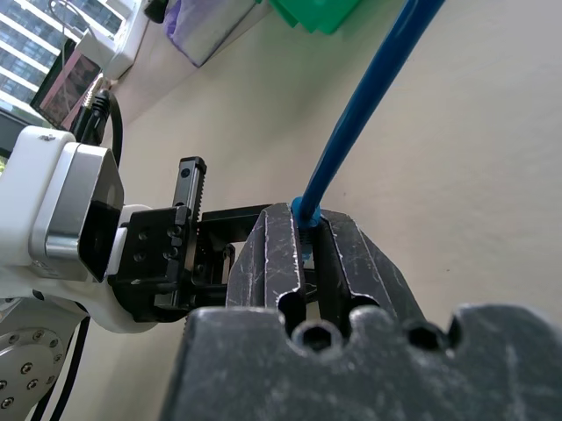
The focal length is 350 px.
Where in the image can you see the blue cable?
[360,105]

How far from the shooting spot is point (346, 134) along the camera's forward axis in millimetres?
70

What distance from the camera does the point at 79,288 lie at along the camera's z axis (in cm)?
13.0

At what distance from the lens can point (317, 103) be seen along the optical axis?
0.22 metres

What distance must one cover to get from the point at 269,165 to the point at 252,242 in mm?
156

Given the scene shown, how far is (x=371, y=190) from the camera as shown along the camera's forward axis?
17.2cm

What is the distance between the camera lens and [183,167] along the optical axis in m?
0.17

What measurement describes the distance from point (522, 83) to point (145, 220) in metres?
0.17

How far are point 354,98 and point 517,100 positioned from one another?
112 mm

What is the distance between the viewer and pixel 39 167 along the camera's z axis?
0.10 meters

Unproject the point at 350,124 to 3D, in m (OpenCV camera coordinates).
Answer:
(0.015, -0.017, 0.069)

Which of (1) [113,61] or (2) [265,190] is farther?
(1) [113,61]

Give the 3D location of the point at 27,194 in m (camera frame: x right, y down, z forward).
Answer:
(-0.074, -0.005, 0.101)

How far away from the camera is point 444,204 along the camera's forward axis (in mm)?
143

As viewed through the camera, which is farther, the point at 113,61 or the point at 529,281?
the point at 113,61

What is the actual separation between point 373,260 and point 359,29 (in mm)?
199

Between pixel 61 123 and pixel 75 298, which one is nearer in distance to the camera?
pixel 75 298

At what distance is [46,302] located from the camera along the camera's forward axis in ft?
0.54
